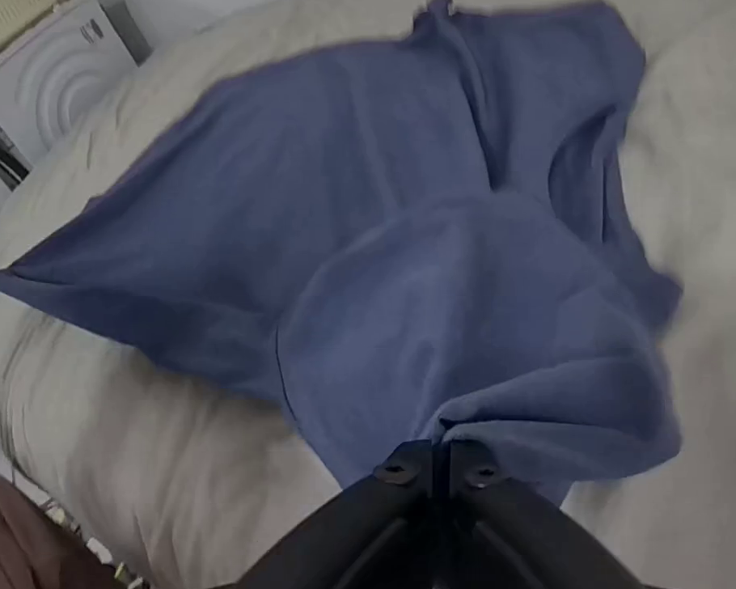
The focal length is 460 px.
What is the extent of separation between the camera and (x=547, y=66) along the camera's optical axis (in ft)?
1.078

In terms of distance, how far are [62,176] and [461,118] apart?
34.09 inches

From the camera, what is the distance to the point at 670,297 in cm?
19.4

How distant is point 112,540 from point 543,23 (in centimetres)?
57.0

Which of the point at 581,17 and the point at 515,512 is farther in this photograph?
the point at 581,17

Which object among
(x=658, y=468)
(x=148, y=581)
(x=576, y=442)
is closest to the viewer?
(x=576, y=442)

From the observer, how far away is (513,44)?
0.360 meters

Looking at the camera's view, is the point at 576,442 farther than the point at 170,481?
No

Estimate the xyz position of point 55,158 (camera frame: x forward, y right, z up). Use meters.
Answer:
(0.961, -0.796, 0.308)

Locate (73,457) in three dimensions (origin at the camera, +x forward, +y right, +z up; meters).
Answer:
(0.324, -0.248, -0.139)

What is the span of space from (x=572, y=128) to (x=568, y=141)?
1.3 centimetres

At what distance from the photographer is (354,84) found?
0.417 m

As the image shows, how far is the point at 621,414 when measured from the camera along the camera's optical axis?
11.6 centimetres

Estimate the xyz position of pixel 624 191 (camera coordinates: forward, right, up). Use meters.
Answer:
(0.244, 0.155, 0.061)

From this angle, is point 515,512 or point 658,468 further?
point 658,468

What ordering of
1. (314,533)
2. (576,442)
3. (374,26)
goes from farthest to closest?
(374,26) → (576,442) → (314,533)

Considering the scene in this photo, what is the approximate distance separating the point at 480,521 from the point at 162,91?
1.009 m

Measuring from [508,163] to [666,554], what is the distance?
246 mm

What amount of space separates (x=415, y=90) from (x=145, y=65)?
3.995 feet

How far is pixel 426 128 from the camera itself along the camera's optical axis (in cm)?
33.7

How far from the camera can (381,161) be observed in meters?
0.336

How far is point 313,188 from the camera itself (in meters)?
0.358

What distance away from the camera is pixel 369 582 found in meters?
0.070
